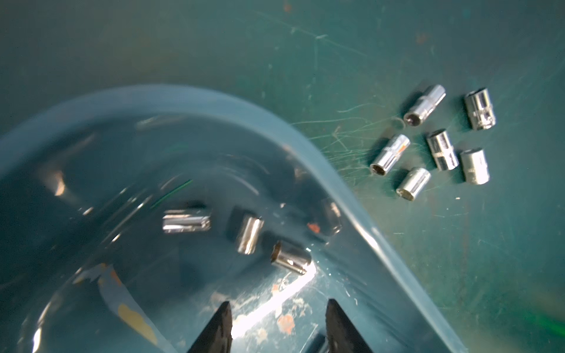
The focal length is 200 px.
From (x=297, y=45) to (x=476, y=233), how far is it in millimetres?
196

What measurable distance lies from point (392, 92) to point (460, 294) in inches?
6.56

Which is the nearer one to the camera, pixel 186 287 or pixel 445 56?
pixel 186 287

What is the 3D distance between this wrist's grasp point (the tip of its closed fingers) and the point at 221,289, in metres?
0.04

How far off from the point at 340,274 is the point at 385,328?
59mm

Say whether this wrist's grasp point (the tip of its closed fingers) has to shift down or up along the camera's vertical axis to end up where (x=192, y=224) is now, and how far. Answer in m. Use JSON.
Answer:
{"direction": "up", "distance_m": 0.030}

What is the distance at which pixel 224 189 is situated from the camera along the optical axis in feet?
0.35

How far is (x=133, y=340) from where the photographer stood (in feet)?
0.33

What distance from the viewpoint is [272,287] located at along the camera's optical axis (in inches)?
4.71

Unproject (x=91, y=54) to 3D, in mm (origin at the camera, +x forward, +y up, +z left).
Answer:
(89, 54, 85)

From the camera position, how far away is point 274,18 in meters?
0.11

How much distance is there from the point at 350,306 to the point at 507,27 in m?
0.23

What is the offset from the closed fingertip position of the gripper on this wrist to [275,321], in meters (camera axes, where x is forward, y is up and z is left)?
(0.027, -0.030, 0.003)

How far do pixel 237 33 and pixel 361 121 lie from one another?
86 mm

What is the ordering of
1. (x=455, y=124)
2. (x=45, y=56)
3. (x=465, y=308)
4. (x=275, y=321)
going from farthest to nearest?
(x=465, y=308) → (x=455, y=124) → (x=275, y=321) → (x=45, y=56)

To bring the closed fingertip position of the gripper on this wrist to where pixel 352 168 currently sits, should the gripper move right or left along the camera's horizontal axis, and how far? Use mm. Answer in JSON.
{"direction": "right", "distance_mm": 47}

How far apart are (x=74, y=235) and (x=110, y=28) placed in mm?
91

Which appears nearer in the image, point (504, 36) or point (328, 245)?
point (328, 245)

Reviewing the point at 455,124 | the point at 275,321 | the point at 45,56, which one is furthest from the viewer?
the point at 455,124

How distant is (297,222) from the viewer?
0.395 ft

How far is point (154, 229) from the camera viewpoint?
99 mm

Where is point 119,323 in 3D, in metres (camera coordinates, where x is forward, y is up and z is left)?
(0.099, -0.066, 0.081)

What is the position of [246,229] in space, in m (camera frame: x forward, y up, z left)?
(0.108, -0.024, 0.018)

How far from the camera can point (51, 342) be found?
0.306 feet

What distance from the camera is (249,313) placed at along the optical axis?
0.386 feet

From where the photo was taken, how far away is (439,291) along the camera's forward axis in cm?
15.9

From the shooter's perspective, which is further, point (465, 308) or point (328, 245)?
point (465, 308)
